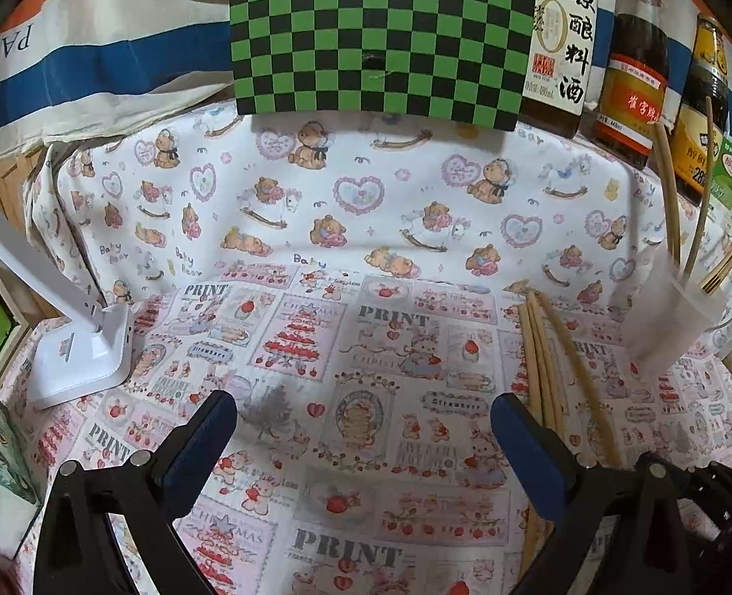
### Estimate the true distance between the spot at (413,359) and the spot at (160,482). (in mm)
171 mm

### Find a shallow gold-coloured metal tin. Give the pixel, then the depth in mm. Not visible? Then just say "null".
null

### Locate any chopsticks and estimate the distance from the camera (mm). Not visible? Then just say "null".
(541,362), 196 mm

